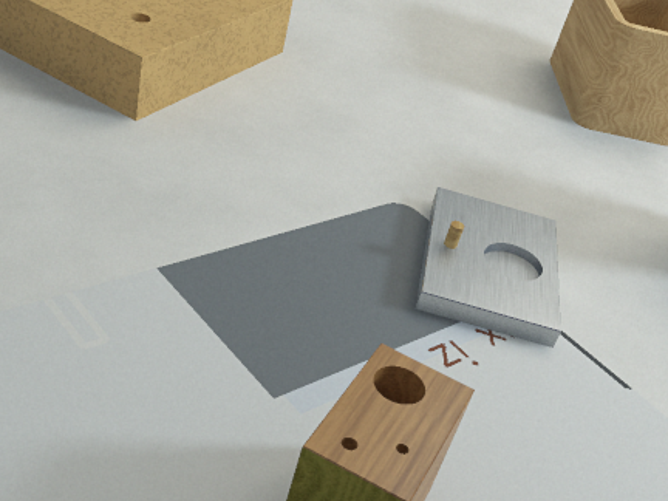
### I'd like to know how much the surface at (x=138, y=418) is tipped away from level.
Approximately 0°.

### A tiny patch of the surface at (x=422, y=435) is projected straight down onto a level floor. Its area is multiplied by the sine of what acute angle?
Approximately 90°.

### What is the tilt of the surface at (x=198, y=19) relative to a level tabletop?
Approximately 0°.

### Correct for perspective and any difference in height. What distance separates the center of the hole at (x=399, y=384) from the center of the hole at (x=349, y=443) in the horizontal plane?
Approximately 38 millimetres.

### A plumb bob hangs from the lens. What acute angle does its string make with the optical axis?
Approximately 55°.

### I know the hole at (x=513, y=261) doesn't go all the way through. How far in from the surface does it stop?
Approximately 6 millimetres.

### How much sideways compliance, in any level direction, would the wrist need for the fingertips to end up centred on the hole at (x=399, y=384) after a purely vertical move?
Approximately 172 millimetres.

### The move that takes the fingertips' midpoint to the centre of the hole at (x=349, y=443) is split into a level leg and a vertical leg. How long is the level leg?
Approximately 137 millimetres.

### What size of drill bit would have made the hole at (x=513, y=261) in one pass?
Approximately 34 millimetres.

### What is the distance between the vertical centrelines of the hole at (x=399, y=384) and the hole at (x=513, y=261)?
Approximately 188 millimetres.

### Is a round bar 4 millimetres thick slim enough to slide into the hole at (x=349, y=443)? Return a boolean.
True

